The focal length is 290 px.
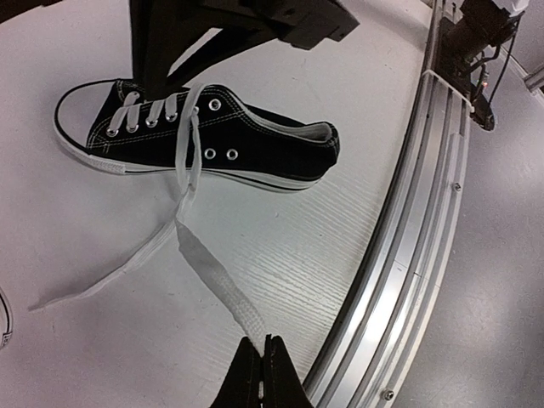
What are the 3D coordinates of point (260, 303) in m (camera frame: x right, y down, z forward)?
(-0.003, 0.087, 0.232)

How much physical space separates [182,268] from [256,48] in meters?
0.251

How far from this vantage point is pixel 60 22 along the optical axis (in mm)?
265

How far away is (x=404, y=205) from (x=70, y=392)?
0.367m

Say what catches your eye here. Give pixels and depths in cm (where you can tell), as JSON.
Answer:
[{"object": "metal rail", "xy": [416, 237], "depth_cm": 26.8}, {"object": "white lace", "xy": [213, 280]}]

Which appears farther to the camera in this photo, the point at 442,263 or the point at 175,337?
the point at 442,263

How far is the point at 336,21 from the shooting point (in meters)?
0.096

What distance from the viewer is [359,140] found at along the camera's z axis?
0.976ft

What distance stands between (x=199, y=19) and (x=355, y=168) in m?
0.234

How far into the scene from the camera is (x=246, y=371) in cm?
6.9

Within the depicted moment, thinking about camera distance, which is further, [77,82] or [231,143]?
[77,82]

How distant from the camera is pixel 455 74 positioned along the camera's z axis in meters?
0.356

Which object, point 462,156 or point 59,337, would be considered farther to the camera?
point 462,156

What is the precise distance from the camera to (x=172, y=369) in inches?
7.92

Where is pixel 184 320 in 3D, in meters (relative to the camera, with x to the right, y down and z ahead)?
(-0.065, 0.098, 0.215)

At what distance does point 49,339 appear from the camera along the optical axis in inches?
7.17

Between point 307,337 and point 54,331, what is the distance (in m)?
0.222

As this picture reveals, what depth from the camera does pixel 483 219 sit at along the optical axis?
11.66 inches
